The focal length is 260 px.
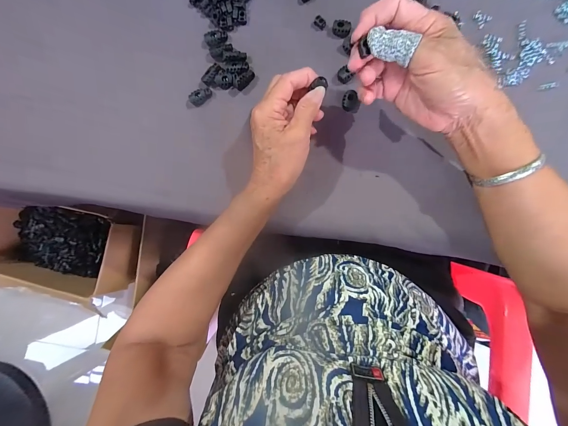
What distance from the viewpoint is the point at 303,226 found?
1.025 ft

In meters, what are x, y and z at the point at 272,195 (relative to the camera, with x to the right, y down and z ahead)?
(-0.012, -0.017, 0.267)

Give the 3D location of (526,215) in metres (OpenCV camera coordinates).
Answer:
(0.221, 0.002, 0.238)

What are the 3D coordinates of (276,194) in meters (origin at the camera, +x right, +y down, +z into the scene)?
(-0.007, -0.019, 0.267)

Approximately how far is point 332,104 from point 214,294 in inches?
10.50

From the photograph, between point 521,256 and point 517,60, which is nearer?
point 521,256

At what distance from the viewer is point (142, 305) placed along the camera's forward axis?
0.29 m

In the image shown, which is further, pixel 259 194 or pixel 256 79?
pixel 256 79

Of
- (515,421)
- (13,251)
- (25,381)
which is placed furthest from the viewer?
(25,381)

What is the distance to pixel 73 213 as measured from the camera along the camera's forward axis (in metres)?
0.74

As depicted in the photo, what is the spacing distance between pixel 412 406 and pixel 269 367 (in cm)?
11.3

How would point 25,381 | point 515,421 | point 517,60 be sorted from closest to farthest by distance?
1. point 515,421
2. point 517,60
3. point 25,381

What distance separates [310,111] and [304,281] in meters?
0.20

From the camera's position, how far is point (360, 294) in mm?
291

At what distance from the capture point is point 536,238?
0.24m

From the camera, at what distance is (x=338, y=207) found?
0.31 metres

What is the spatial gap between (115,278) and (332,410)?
695mm

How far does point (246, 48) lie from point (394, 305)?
14.07 inches

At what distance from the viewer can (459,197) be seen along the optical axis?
11.58 inches

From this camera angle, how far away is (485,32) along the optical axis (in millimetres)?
304

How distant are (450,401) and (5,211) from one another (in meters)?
1.08

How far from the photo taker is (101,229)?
748mm

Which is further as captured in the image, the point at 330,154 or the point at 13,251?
the point at 13,251
